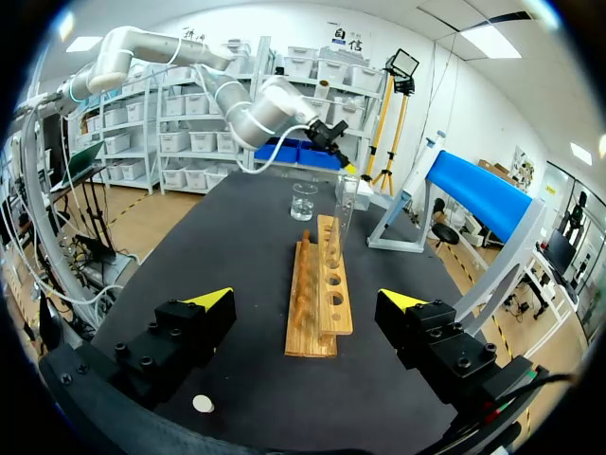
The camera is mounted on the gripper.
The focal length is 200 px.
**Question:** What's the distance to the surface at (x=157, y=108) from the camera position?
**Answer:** The surface at (x=157, y=108) sits about 1506 millimeters away.

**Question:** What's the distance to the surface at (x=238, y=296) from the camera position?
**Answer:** The surface at (x=238, y=296) sits about 293 millimeters away.

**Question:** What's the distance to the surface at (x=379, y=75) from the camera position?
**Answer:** The surface at (x=379, y=75) sits about 1408 millimeters away.

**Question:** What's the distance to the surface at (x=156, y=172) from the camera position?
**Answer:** The surface at (x=156, y=172) sits about 2064 millimeters away.

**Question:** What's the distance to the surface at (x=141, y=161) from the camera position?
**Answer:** The surface at (x=141, y=161) sits about 2028 millimeters away.

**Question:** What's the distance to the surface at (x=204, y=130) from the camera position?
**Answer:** The surface at (x=204, y=130) sits about 2126 millimeters away.

